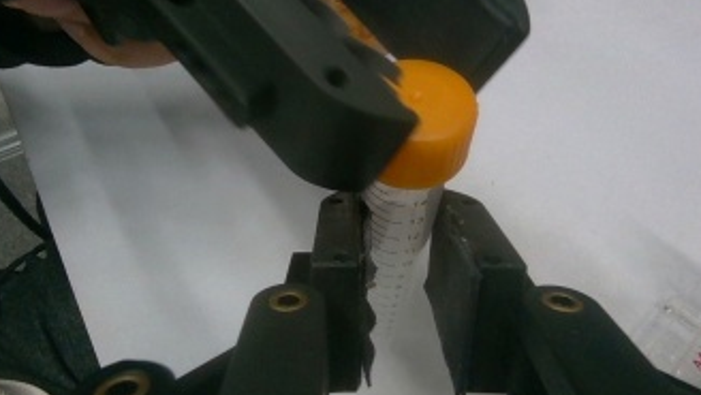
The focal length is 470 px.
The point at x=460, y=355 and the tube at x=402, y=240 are 0.024 metres apart.
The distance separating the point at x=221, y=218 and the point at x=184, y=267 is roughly 0.033 metres.
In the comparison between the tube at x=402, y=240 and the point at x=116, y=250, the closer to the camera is the tube at x=402, y=240.
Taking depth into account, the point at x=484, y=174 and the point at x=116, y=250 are 0.206 metres apart.
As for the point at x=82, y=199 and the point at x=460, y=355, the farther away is the point at x=82, y=199.
